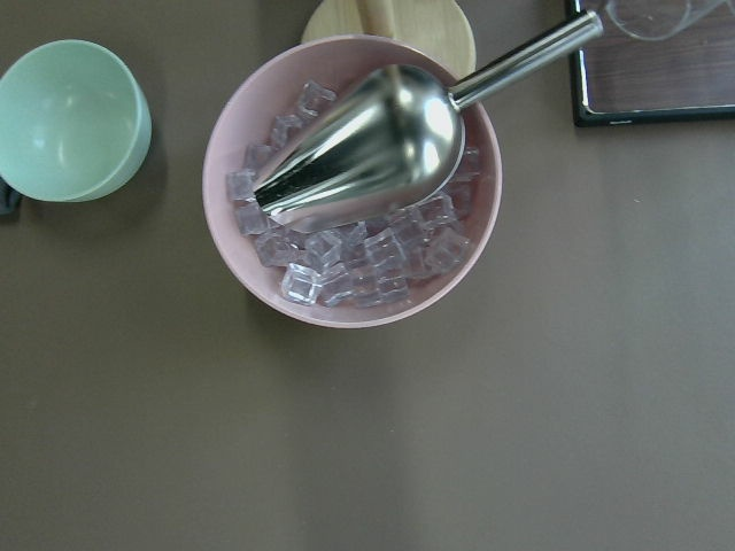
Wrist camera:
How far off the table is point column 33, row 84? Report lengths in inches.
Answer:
It's 1.3 inches up.
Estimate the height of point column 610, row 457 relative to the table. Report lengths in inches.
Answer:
Its height is 0.0 inches.
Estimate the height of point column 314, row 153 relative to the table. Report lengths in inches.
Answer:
Its height is 3.9 inches.
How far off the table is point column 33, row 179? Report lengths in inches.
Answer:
Its height is 1.4 inches.
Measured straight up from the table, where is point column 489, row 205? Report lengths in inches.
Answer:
Its height is 3.5 inches.
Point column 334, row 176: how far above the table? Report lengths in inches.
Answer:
It's 3.9 inches up.
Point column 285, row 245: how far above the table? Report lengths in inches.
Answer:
Its height is 2.4 inches.
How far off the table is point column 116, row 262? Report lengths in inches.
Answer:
Its height is 0.0 inches.
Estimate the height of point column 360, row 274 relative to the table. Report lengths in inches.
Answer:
Its height is 2.0 inches.
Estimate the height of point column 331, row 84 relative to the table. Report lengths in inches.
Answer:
It's 2.3 inches up.
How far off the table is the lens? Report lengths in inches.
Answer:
It's 17.1 inches up.
